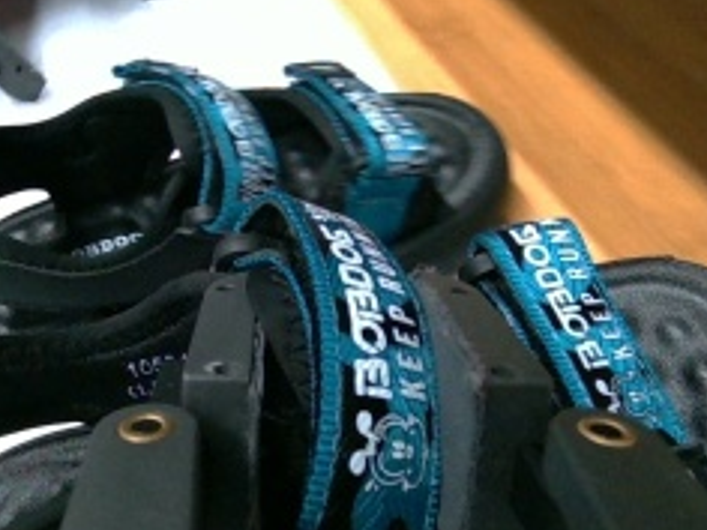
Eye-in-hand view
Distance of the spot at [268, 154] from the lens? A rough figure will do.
0.17 meters or so.

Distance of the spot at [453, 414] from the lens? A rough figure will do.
0.08 meters or so.

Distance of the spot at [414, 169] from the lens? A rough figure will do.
0.19 meters or so.

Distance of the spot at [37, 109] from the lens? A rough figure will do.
0.29 meters or so.

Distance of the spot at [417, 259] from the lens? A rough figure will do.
0.21 meters or so.

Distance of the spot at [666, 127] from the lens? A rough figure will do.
0.27 meters or so.

